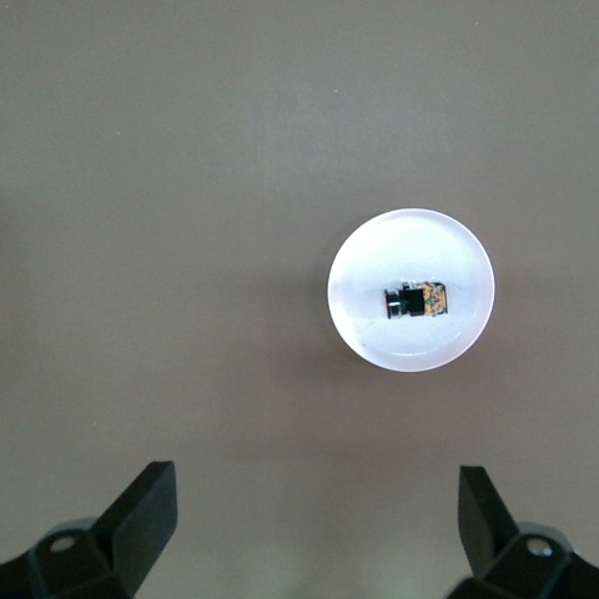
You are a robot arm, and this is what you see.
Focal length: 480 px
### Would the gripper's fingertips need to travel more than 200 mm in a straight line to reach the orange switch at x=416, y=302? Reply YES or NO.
YES.

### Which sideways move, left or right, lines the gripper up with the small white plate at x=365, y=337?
right

